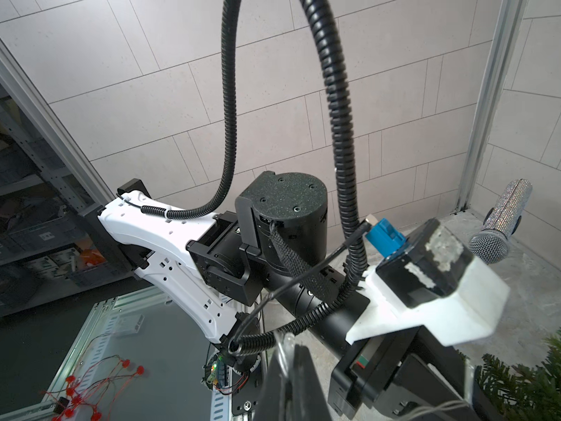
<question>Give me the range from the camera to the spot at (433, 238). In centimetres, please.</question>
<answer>About 11 centimetres.</answer>
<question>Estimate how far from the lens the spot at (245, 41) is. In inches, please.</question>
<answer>About 21 inches.</answer>
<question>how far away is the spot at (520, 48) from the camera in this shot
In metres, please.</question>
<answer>About 0.53 metres.</answer>
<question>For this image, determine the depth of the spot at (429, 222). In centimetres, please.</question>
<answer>About 11 centimetres.</answer>
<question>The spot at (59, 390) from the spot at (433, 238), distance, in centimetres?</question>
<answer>About 95 centimetres.</answer>
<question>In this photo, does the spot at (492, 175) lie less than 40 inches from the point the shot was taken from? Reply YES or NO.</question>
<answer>YES.</answer>
